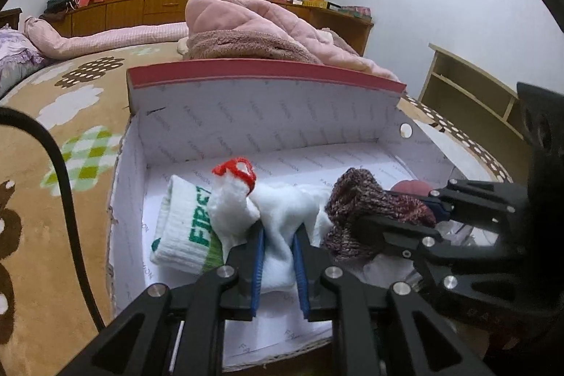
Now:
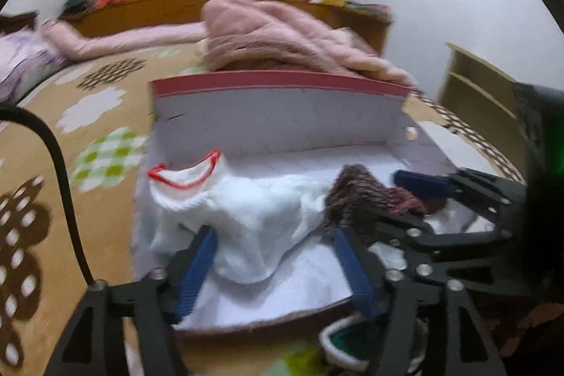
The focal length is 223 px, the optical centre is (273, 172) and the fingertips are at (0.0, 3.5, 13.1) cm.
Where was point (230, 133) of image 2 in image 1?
[215, 128]
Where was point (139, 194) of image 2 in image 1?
[111, 200]
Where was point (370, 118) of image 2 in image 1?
[364, 115]
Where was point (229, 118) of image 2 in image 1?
[214, 112]
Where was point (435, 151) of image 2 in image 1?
[431, 149]
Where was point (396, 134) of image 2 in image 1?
[390, 131]
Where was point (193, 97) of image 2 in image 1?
[175, 88]
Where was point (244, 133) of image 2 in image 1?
[231, 129]
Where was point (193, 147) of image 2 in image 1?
[173, 144]
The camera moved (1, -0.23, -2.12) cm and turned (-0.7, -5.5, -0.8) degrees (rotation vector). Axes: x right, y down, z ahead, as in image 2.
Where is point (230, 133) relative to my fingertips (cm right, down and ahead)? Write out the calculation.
Match in image 1: (215, 128)
Lens distortion: small
With the camera's turn undone = (215, 128) rotated by (0.7, 5.5, 0.8) degrees = (238, 125)
Disparity in x = 238 - 230 = 8 px, too small to triangulate
Depth by eye ~ 20.8 cm
Right of the camera ~ -4.2 cm
Down from the camera ~ -3.8 cm
Offset = (right, down, depth) - fingertips = (-4.2, -3.8, 20.8) - (0.0, 3.5, 13.1) = (-4.2, -7.3, 7.7) cm
Would closing now pinch that exact spot? no
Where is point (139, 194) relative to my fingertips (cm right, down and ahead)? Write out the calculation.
Match in image 1: (111, 200)
Lens distortion: too large to triangulate
Depth by eye ~ 11.8 cm
Right of the camera ~ -8.2 cm
Down from the camera ~ 1.4 cm
Offset = (right, down, depth) - fingertips = (-8.2, 1.4, 11.8) - (0.0, 3.5, 13.1) = (-8.2, -2.1, -1.3) cm
Would closing now pinch that exact spot? no
